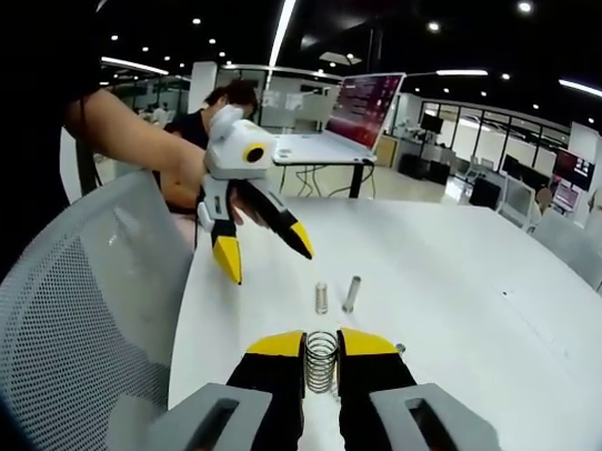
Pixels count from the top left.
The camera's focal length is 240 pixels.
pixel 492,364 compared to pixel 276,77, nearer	Pixel 492,364.
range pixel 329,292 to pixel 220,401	302 mm.
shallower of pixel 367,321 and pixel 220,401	Pixel 220,401.
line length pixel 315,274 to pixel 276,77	6052 mm.
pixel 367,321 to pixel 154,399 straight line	291 mm.
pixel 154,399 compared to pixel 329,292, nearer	Pixel 154,399.
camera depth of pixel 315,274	378 mm.
